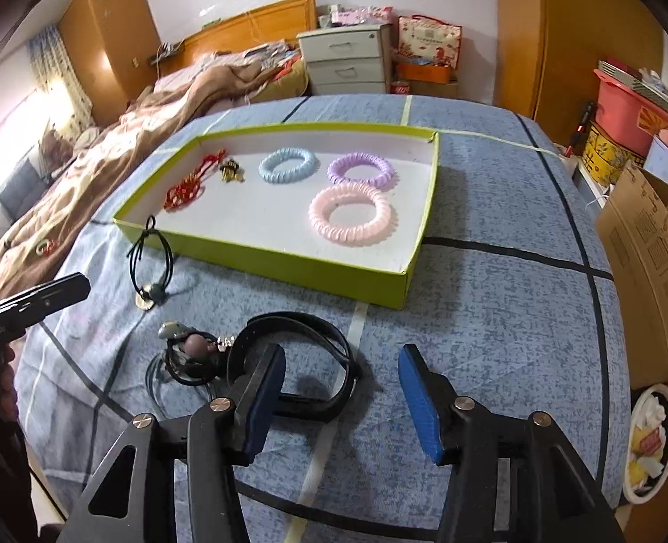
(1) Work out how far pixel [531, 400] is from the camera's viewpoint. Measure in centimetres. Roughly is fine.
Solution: 10 cm
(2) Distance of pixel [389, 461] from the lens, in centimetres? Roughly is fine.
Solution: 10 cm
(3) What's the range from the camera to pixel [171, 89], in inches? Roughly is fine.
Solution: 51 in
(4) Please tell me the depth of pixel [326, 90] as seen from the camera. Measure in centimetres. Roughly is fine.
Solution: 119 cm
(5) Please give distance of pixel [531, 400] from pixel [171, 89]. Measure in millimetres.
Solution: 2124 mm
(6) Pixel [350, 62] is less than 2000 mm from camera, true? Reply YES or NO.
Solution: YES
